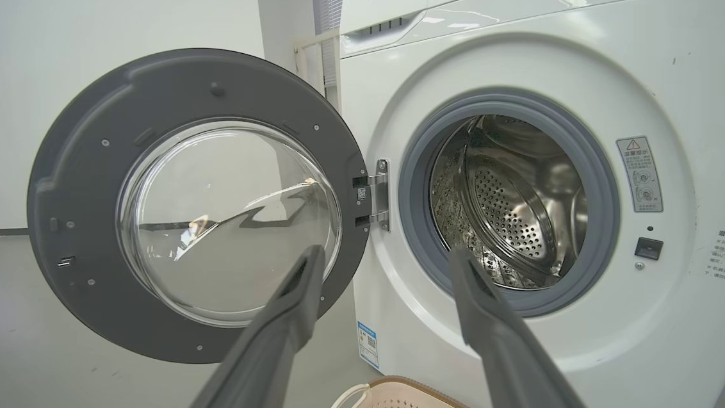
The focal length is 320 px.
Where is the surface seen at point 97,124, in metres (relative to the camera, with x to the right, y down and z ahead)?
(-0.293, -0.088, 0.346)

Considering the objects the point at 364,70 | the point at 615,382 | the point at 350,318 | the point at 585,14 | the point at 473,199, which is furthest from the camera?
the point at 350,318

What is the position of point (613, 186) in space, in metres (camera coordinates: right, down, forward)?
(0.274, -0.019, 0.326)

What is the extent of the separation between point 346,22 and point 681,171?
493 mm

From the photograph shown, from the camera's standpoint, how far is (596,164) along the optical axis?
0.331 meters

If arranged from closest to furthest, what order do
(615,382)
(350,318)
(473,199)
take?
(615,382), (473,199), (350,318)

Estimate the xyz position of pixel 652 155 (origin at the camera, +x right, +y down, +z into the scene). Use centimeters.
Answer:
(29.1, -4.8, 29.3)

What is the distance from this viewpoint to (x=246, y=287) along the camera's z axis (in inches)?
17.63

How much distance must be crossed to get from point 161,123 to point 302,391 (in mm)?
627

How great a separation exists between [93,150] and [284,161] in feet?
0.697

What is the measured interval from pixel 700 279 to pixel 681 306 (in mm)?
35

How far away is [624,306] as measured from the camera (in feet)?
1.120

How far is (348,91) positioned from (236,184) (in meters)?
0.264

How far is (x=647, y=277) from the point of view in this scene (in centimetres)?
32.0

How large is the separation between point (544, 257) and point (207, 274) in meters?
0.700

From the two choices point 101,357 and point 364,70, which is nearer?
point 364,70

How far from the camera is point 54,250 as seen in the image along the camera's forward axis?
0.351 meters

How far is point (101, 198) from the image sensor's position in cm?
36.4

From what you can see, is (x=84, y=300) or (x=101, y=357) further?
(x=101, y=357)

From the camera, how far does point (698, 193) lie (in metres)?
0.262

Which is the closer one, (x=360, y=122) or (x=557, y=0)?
(x=557, y=0)

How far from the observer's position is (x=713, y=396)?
0.918ft

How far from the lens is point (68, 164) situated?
13.44 inches
